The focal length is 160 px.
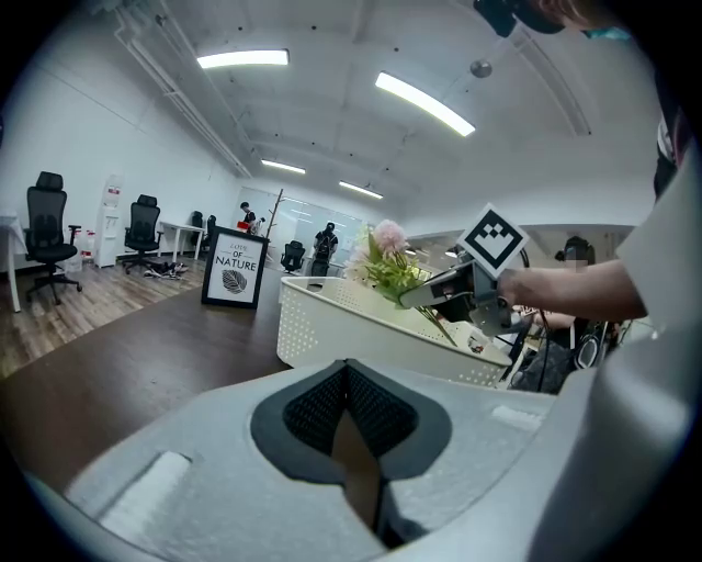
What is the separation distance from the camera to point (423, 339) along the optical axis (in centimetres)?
17.8

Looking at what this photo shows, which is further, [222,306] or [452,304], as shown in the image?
[222,306]

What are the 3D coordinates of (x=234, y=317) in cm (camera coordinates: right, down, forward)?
(-27.2, 9.5, 35.3)

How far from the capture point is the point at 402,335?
7.38 inches

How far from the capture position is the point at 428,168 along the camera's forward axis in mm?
3296

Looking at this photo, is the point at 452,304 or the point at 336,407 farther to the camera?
the point at 452,304

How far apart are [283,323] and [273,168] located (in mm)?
6021

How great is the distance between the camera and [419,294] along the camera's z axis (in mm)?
231

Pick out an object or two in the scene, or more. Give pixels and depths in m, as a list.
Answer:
- flowers (385,255): 0.225 m

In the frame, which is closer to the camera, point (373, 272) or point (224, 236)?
point (373, 272)

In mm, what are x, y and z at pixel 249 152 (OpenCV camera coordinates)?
(-2822, -3698, 3734)

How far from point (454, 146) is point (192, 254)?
6.350 m

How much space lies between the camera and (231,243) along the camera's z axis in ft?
1.294

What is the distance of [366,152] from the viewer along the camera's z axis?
3.468 m

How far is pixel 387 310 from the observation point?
0.429 meters

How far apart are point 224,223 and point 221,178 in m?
1.369

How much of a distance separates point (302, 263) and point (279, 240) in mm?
1198

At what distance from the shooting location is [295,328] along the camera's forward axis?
0.814 feet
